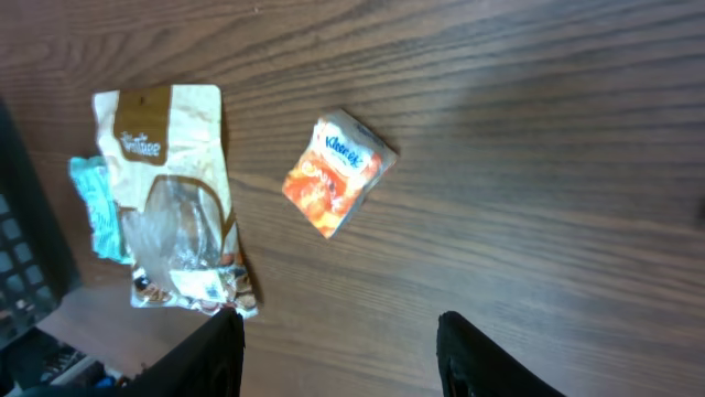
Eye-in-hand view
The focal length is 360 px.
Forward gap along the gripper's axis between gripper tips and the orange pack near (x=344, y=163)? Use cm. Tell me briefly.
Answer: Looks like 13.9 cm.
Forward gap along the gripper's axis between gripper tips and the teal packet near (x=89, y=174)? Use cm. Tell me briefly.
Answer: Looks like 28.8 cm.
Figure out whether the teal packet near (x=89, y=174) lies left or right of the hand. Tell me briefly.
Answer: That's left.
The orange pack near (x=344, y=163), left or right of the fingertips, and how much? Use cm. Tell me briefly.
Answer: From here, 0.4 cm to the left.
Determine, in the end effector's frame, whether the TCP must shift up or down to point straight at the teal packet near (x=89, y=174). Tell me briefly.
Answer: Go down.
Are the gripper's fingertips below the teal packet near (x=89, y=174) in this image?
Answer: Yes.
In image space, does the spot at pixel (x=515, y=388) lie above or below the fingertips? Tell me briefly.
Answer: In the picture, the spot at pixel (x=515, y=388) is below the fingertips.
